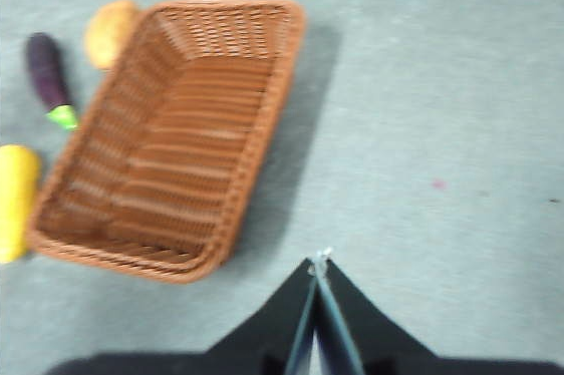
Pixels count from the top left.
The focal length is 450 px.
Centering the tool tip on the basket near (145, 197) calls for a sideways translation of 7 in to the left.
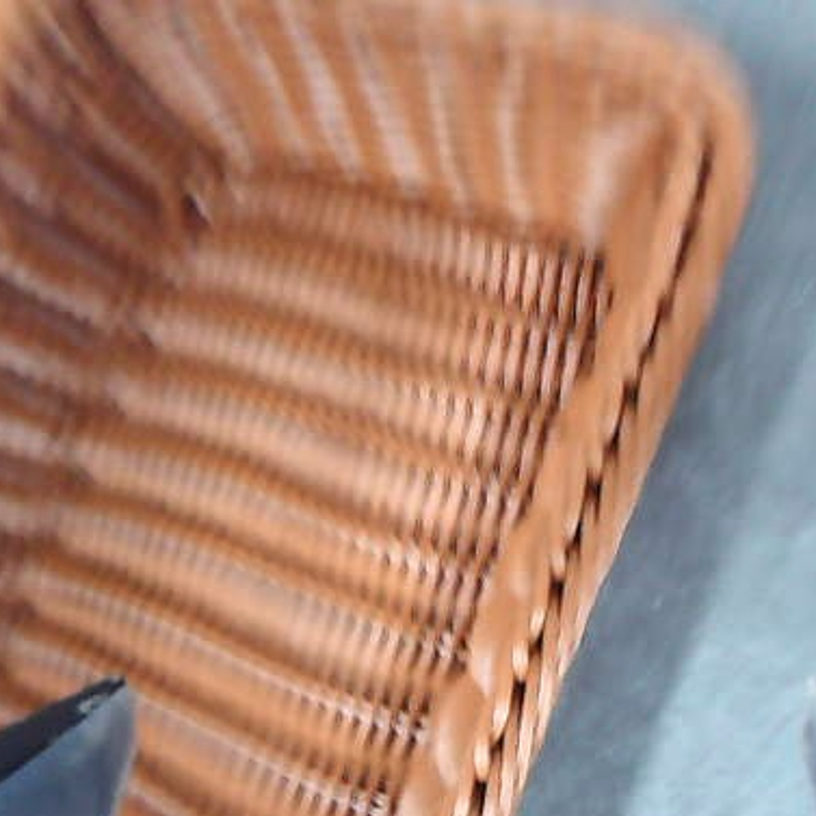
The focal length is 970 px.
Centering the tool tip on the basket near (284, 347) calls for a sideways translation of 2 in to the left.
